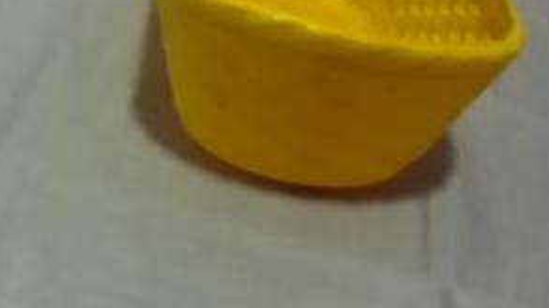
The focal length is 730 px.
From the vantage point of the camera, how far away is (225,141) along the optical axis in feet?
1.138

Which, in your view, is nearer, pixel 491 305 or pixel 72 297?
pixel 72 297

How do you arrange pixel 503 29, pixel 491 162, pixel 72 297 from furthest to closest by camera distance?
pixel 491 162, pixel 503 29, pixel 72 297

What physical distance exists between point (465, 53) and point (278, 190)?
11.7cm

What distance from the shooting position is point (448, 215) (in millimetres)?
384

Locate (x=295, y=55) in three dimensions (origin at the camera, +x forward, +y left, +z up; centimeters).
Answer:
(29.3, -0.8, 4.0)

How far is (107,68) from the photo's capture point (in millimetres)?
392

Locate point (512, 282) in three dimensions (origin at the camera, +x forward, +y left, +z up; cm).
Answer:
(36.2, -12.5, -6.5)

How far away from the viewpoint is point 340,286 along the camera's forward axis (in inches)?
12.99

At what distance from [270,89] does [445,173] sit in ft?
0.468

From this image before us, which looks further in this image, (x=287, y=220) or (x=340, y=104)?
(x=287, y=220)

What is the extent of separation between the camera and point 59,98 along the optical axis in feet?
1.198

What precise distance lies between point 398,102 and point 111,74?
16.2cm

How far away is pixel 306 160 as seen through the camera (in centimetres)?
34.5

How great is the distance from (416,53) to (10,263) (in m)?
0.189

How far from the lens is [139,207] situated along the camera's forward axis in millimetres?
330

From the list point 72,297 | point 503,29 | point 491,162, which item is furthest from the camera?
point 491,162

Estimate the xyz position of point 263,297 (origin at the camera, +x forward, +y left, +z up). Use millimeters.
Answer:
(313, 5, -62)

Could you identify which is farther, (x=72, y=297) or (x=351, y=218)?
(x=351, y=218)

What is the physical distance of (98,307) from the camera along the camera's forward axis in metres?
0.287

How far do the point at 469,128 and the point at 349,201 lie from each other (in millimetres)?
120

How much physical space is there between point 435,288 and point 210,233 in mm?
112

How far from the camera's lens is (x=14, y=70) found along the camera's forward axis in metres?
0.371
